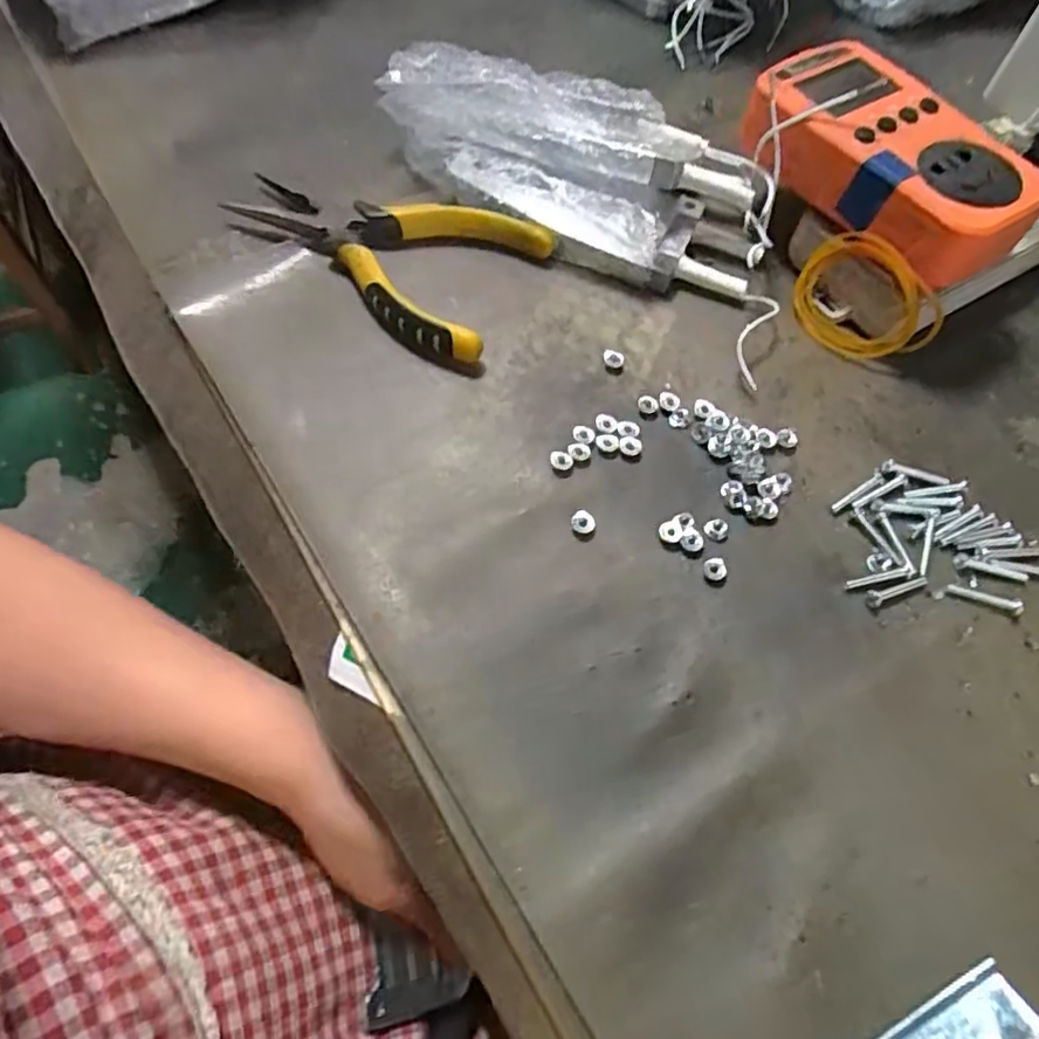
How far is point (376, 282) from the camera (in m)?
0.332
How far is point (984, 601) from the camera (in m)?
0.275
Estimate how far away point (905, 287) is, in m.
0.316
